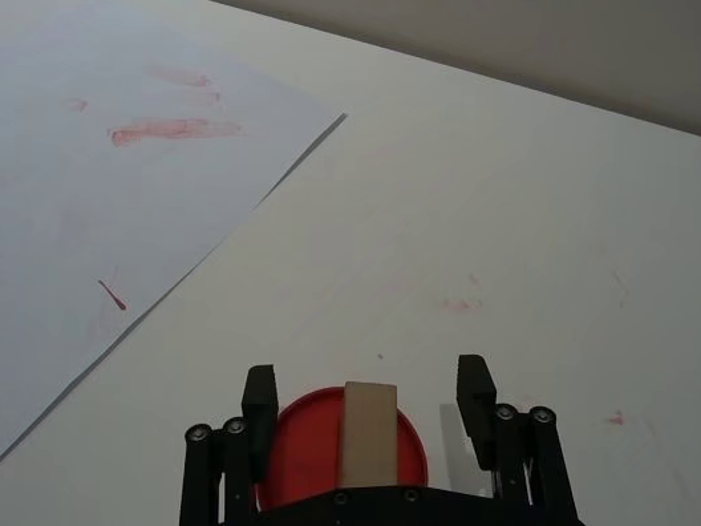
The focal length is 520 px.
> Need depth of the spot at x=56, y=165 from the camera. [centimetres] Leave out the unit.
29
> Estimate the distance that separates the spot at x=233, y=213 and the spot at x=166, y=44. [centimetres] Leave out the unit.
15
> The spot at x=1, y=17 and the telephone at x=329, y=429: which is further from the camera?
No telephone in this image.
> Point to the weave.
Can't see any weave.
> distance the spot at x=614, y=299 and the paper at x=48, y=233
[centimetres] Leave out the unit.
29
